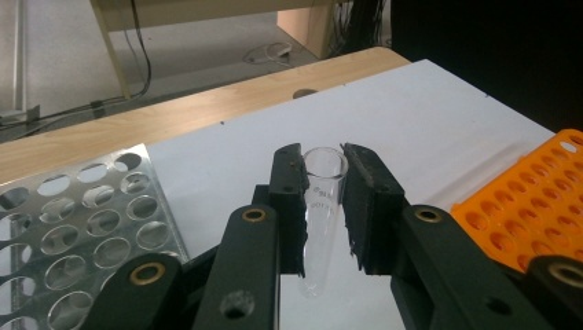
### Depth difference? the surface at (x=278, y=36) vs. the surface at (x=369, y=228).
A) 1073 millimetres
B) 1987 millimetres
C) 579 millimetres
B

### How far back from the lens is the surface at (x=215, y=92)?
A) 220 millimetres
B) 1865 millimetres
C) 915 millimetres
D) 449 millimetres
D

### Tell me the distance between the camera and the surface at (x=184, y=107).
A) 418 millimetres
B) 196 millimetres
A

### How far are the surface at (x=184, y=107) and the surface at (x=473, y=161) from each other?
A) 383 millimetres
B) 556 millimetres
C) 1170 millimetres
D) 807 millimetres
A

